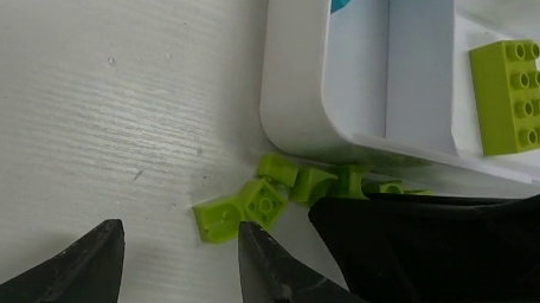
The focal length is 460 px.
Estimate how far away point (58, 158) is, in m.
0.168
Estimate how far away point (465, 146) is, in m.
0.265
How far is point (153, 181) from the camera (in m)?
0.183
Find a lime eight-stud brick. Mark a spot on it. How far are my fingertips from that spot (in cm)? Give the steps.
Where the fingertips would meet: at (186, 231), depth ≈ 14.9 cm
Lime eight-stud brick: at (512, 108), depth ≈ 25.4 cm
Ahead = object depth - fingertip depth = 25.4 - 14.9 = 10.5 cm
Right of the fingertips ≈ 17.6 cm
Down from the fingertips ≈ -5.6 cm
Distance = √(ahead² + right² + down²) = √(10.5² + 17.6² + (-5.6)²) = 21.2 cm
